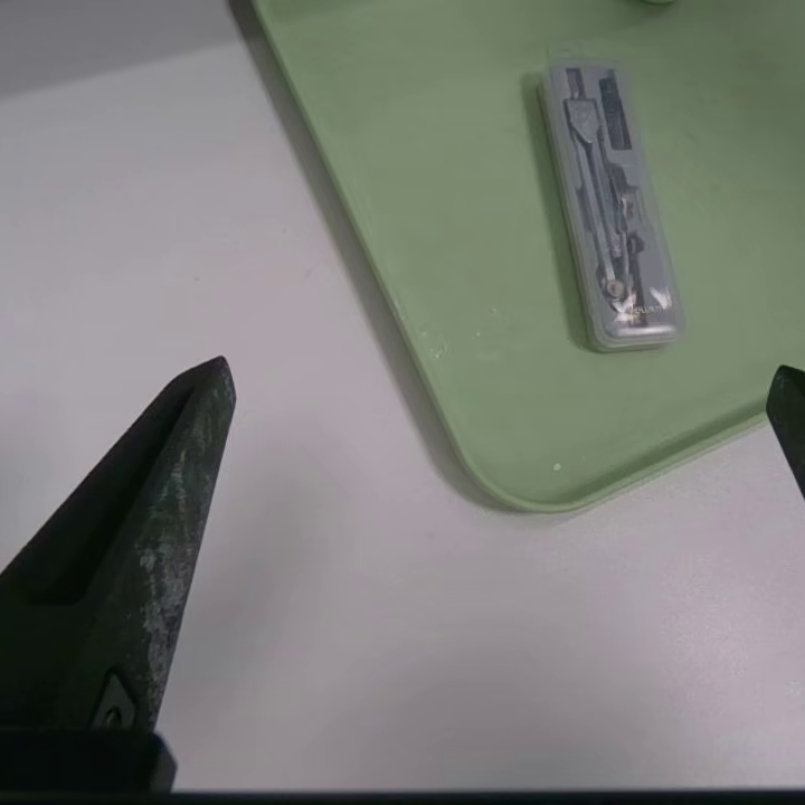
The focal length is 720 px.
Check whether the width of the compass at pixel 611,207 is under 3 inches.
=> yep
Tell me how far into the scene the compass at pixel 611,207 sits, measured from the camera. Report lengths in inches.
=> About 11.0 inches.
